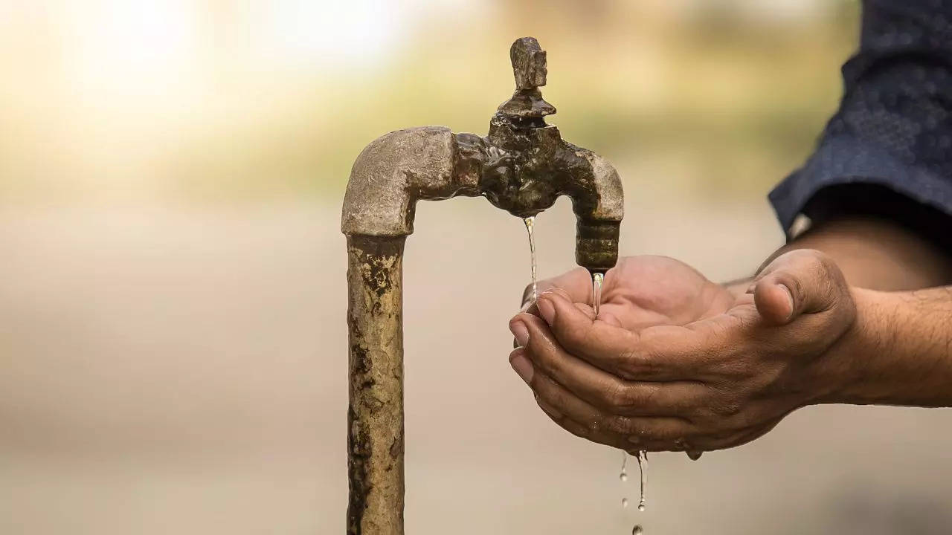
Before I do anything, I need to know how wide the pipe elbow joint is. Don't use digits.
forty-six millimetres
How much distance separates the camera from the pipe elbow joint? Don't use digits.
seven hundred twenty-eight millimetres
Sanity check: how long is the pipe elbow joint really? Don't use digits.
sixty-six millimetres
